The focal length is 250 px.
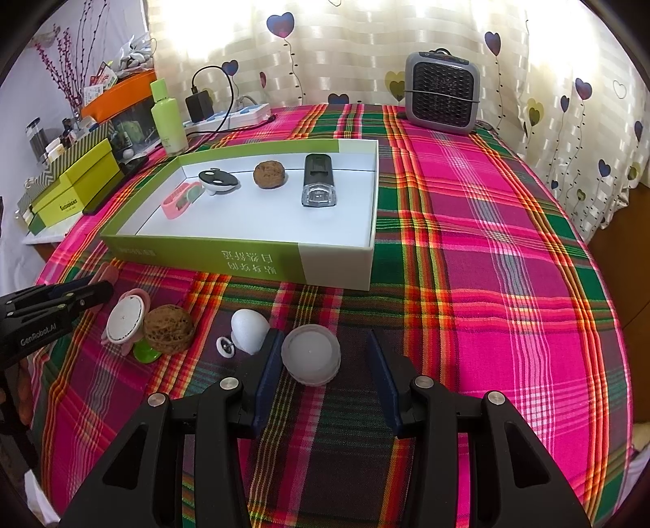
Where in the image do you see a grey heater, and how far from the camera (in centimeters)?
[443, 94], 26.7 centimeters

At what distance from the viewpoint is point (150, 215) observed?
22.6 centimetres

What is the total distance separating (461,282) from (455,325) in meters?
0.03

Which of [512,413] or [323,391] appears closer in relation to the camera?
[512,413]

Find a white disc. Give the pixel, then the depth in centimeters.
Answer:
(124, 319), 11.0 centimeters

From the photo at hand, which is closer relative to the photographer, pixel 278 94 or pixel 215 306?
pixel 215 306

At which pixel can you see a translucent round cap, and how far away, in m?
(312, 354), 0.107 m

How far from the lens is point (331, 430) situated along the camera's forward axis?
0.324ft

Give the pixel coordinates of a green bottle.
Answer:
(169, 118)

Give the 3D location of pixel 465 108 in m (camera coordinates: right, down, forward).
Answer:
(0.212, -0.244, 0.267)

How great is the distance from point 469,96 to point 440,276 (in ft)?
1.03

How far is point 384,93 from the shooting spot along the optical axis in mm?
442

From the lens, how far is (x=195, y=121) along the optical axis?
0.41 meters

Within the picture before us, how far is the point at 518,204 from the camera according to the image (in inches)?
7.53

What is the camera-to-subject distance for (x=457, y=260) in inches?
6.02

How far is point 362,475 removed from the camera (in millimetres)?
83

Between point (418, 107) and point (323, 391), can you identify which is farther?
point (418, 107)

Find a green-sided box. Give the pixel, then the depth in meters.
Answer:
(228, 260), 0.147 meters

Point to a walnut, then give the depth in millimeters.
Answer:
(269, 174), 212 millimeters

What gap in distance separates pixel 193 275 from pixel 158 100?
364 mm

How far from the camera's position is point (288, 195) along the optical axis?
0.705 ft

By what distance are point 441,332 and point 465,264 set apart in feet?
0.19

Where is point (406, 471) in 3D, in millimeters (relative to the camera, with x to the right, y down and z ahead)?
(37, 89, 82)
